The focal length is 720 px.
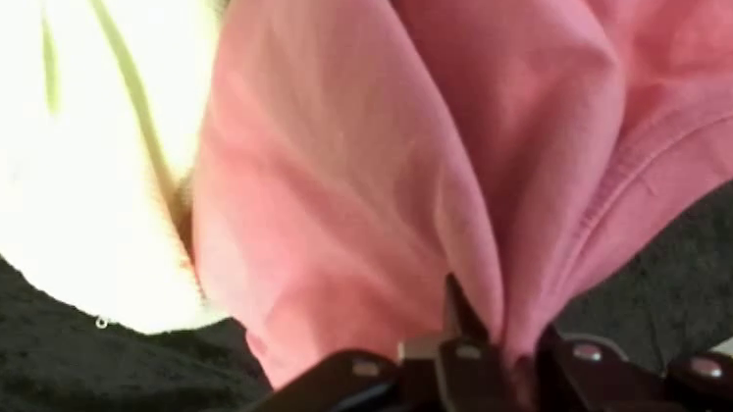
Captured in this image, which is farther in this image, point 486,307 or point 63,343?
point 63,343

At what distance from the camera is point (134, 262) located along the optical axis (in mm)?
242

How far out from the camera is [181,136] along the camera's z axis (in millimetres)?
237

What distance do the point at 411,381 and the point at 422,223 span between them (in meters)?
0.039

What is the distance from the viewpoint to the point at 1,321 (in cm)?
39.2

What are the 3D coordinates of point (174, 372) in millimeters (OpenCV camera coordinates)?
(-111, 96, 412)

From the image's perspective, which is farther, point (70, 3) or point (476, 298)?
point (70, 3)

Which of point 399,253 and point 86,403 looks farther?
point 86,403

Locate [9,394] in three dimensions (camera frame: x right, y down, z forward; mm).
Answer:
(-205, 108, 407)

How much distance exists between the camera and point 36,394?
0.409 m

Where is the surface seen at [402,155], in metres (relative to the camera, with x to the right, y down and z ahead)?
(0.008, -0.011, 0.155)

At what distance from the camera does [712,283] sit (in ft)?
1.377

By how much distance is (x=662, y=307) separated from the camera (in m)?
0.423

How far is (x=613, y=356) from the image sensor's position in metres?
0.127

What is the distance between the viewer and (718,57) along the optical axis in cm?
19.0

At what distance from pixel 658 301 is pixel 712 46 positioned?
263 millimetres

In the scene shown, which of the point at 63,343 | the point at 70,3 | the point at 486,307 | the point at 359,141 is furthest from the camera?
the point at 63,343

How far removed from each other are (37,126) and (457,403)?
0.600 feet

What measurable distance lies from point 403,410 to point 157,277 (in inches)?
5.98

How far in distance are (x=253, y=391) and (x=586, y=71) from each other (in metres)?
0.319

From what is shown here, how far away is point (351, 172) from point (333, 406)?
0.069 metres

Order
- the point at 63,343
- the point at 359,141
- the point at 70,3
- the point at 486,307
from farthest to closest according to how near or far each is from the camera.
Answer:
the point at 63,343
the point at 70,3
the point at 359,141
the point at 486,307

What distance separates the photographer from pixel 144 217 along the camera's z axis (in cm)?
23.7
